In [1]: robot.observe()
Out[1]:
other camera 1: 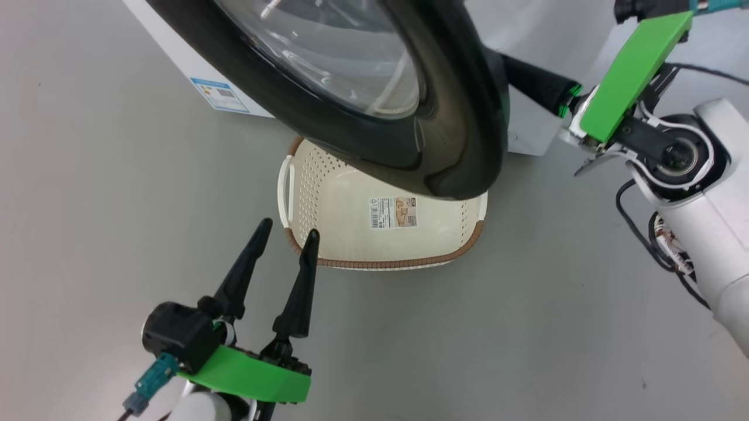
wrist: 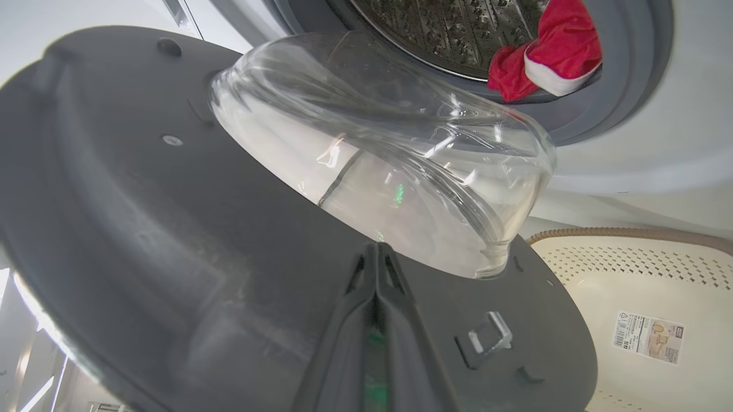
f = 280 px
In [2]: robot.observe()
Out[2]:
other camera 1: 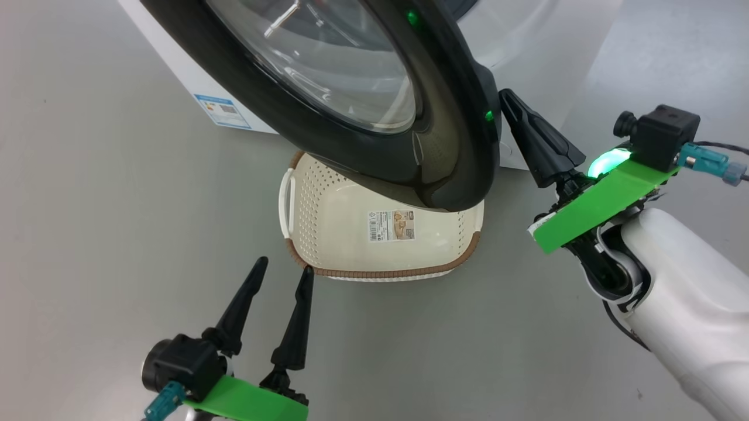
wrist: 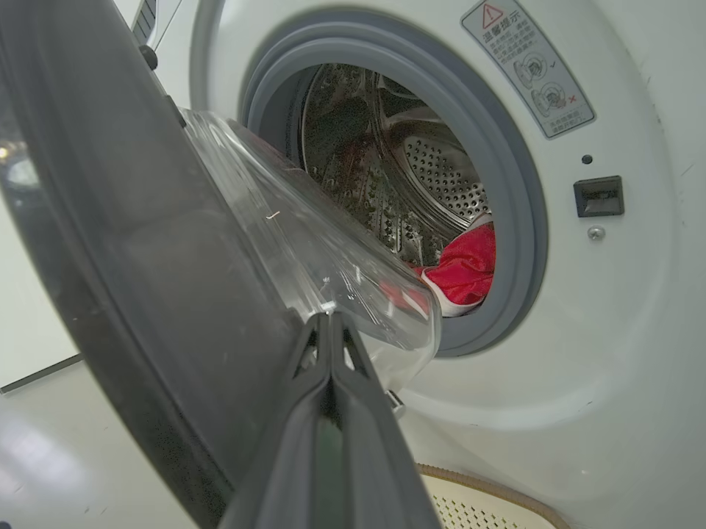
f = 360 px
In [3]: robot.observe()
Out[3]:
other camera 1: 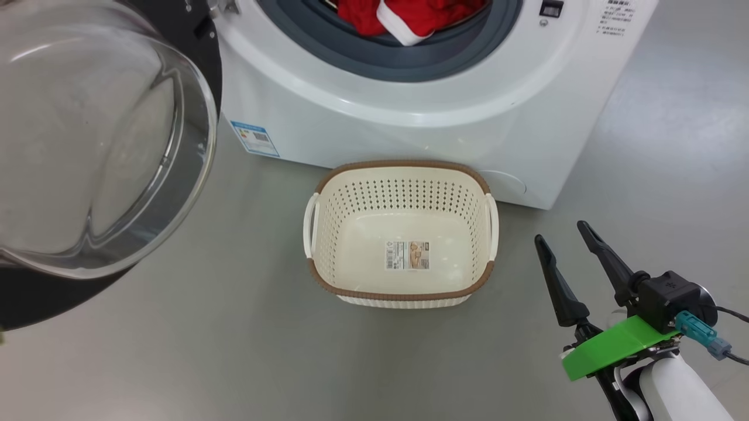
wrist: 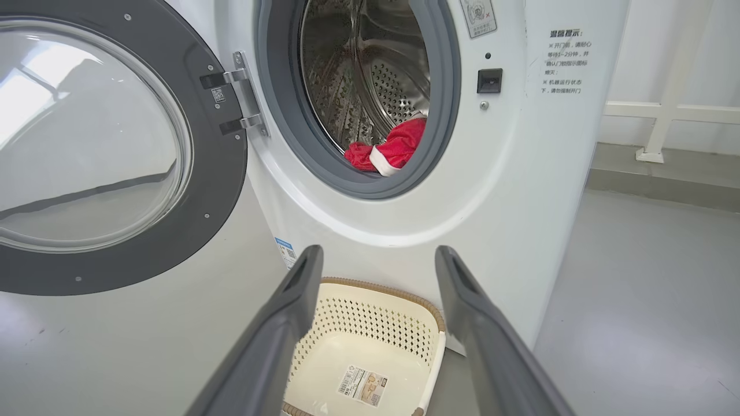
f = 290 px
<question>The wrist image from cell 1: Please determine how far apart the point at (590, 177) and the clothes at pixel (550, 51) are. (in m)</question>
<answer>0.149</answer>
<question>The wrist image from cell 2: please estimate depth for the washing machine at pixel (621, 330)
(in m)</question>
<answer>0.241</answer>
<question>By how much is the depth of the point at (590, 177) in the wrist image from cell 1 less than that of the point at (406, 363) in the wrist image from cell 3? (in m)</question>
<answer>0.222</answer>
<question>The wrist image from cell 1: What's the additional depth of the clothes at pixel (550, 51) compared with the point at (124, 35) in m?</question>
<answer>0.119</answer>
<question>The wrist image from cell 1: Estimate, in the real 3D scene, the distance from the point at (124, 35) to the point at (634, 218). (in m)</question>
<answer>0.519</answer>
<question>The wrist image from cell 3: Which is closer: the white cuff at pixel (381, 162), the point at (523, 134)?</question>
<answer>point at (523, 134)</answer>
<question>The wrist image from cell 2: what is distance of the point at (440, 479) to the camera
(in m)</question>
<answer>0.449</answer>
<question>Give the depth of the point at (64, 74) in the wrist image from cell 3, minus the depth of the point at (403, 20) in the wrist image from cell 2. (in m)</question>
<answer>0.116</answer>
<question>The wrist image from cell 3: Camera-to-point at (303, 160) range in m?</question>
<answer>0.515</answer>
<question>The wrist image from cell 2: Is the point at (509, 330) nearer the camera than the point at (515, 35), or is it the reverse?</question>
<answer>point at (515, 35)</answer>
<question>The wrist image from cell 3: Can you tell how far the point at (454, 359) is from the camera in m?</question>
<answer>0.538</answer>
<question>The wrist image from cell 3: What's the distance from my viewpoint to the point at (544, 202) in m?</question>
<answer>0.284</answer>
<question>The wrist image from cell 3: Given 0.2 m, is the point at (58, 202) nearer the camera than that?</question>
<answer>nope</answer>
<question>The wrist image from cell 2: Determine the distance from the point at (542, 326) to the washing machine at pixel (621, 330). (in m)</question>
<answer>0.052</answer>
